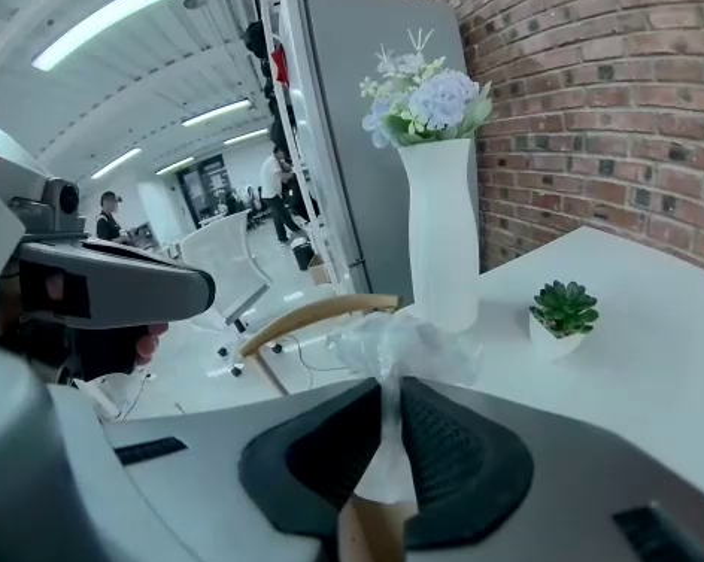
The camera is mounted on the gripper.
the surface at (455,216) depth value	8 inches
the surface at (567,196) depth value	17 inches
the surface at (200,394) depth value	53 inches
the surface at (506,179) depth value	25 inches
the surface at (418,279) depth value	11 inches
